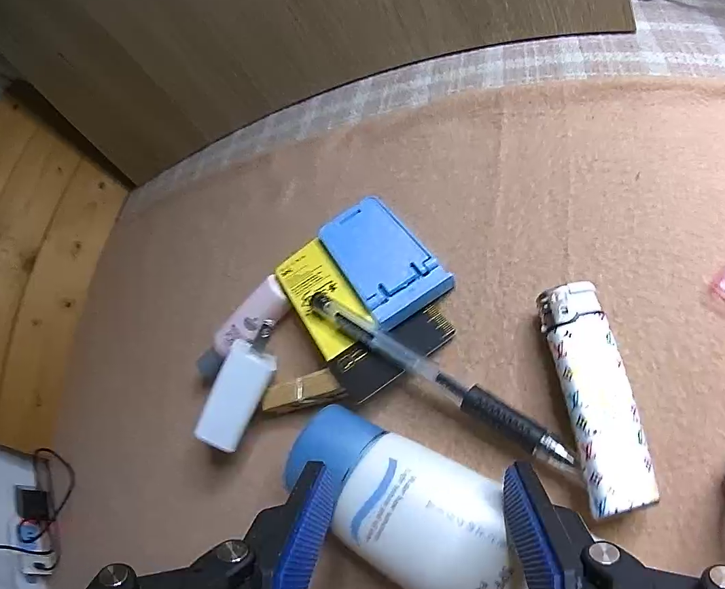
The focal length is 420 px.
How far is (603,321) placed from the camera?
12.6 cm

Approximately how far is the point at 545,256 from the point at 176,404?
23.8 cm

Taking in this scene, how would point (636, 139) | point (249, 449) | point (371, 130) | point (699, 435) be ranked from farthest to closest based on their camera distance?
point (371, 130) > point (249, 449) > point (636, 139) > point (699, 435)

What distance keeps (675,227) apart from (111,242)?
0.561m

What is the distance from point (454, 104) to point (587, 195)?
102 mm

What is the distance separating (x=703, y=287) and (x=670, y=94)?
109 mm

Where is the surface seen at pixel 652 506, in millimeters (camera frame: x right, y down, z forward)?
(93, 66, 99)

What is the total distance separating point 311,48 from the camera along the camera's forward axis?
0.278m

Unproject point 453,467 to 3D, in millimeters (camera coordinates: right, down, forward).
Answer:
(29, 56, 127)

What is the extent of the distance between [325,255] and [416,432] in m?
0.100

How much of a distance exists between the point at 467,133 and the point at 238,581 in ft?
0.701

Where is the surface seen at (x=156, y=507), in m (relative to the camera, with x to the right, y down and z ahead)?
(-0.146, 0.136, 0.235)

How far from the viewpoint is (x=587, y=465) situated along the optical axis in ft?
0.342

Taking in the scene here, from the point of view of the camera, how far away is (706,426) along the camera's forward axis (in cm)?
9.8

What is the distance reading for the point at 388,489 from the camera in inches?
4.93

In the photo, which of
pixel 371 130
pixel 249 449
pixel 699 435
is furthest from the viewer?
pixel 371 130

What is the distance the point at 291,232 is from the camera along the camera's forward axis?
24.9 centimetres

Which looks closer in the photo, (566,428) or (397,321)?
(566,428)

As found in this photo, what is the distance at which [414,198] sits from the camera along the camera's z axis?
207mm

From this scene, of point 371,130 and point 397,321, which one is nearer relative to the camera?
point 397,321

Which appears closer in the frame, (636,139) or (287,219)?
(636,139)

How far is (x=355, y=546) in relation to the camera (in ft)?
0.420

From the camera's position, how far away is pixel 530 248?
0.162 m
